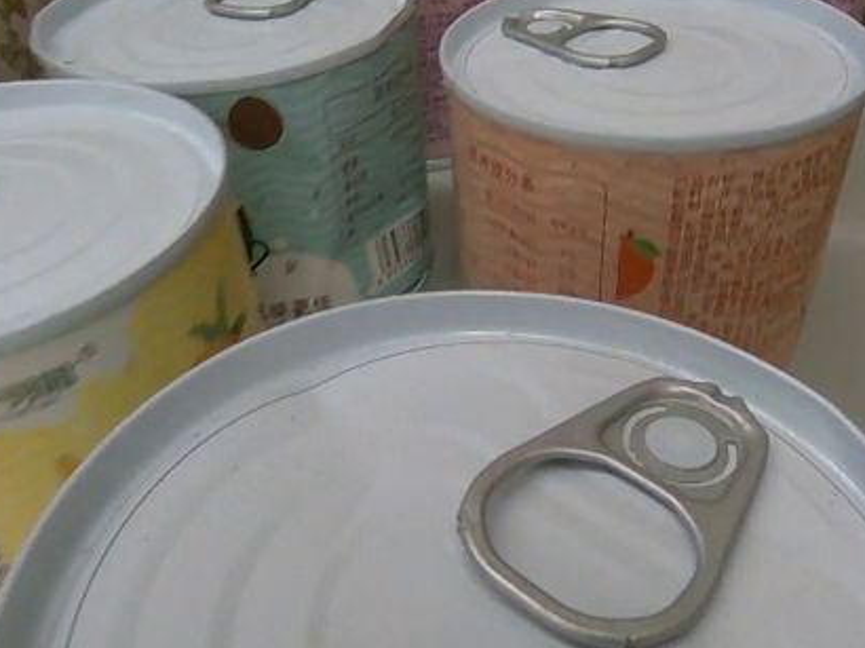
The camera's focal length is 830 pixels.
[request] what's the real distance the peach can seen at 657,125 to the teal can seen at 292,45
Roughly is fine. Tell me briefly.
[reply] Just about 7 cm.
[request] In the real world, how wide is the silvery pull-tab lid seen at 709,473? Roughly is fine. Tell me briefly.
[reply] Best guess: 2 cm.
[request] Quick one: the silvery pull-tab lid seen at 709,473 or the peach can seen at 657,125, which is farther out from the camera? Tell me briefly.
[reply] The peach can.
